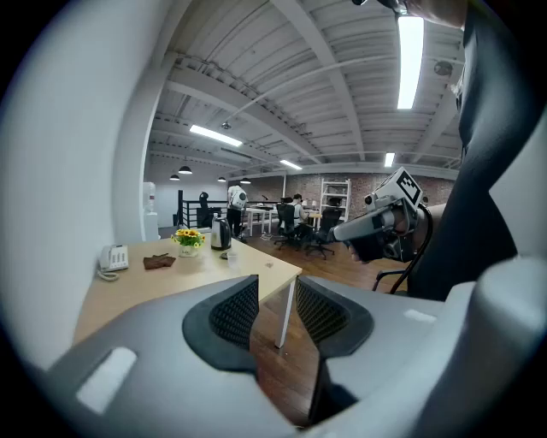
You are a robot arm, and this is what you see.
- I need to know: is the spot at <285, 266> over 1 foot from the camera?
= Yep
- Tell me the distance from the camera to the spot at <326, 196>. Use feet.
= 15.9
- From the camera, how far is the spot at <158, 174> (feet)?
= 13.9
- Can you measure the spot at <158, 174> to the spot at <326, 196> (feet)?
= 23.1
